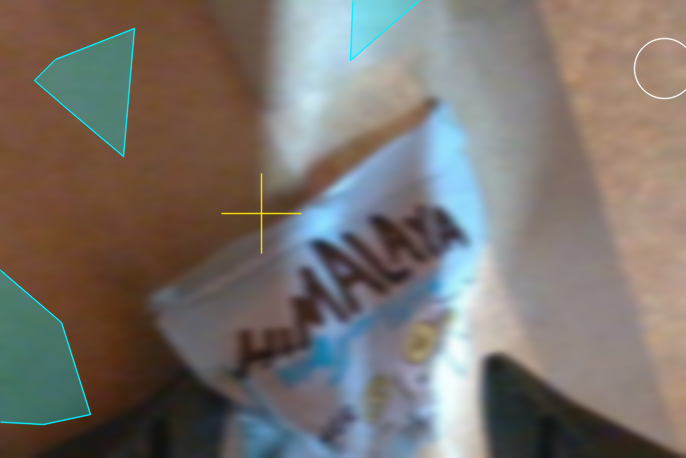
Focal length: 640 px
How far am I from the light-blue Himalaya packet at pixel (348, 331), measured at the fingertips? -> 1.4 cm
